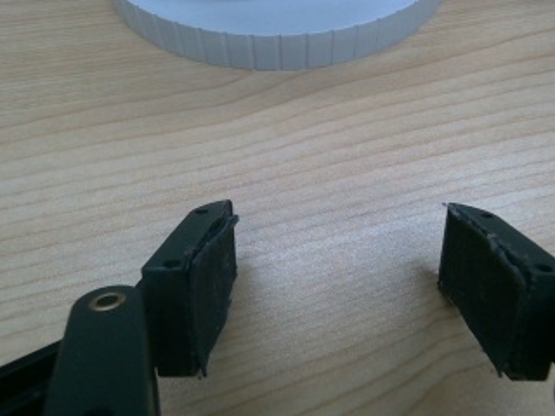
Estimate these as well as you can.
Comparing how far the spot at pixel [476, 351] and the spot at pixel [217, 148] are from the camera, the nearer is the spot at pixel [476, 351].
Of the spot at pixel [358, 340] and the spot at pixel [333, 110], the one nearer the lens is the spot at pixel [358, 340].
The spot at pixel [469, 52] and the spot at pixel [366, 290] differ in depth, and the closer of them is the spot at pixel [366, 290].
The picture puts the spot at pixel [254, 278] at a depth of 10.7 cm.
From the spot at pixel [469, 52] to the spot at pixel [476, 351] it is 12.1 cm.
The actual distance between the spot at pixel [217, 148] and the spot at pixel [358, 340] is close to 7.7 cm.
